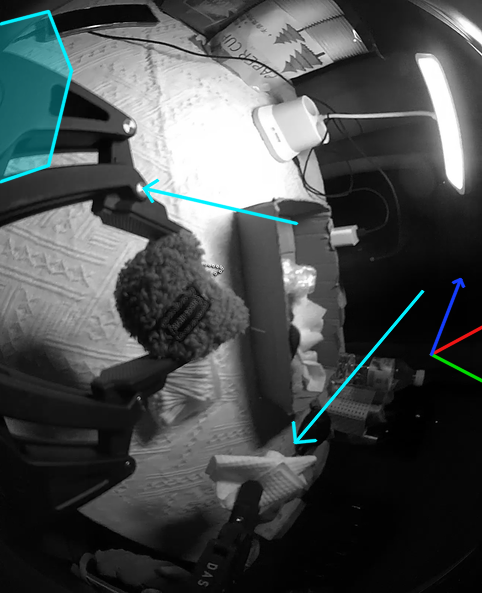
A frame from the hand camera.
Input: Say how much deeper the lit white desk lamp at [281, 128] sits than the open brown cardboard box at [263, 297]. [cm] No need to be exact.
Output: The gap is 4 cm.
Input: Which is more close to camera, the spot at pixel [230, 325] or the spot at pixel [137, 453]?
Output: the spot at pixel [230, 325]
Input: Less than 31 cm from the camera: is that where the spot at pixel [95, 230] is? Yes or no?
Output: yes
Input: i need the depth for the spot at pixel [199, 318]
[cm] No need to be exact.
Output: Somewhere near 10 cm.
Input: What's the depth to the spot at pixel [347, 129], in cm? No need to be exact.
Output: 37 cm, roughly.
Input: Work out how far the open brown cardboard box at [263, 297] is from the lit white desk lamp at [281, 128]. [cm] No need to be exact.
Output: About 28 cm, straight-line.
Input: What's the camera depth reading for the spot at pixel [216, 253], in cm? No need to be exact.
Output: I'd estimate 24 cm.
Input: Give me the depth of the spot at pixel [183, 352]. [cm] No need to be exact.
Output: 10 cm, roughly.
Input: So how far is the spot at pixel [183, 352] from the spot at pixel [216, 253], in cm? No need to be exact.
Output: Estimated: 16 cm.
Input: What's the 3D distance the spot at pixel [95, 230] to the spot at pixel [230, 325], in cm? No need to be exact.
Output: approx 14 cm
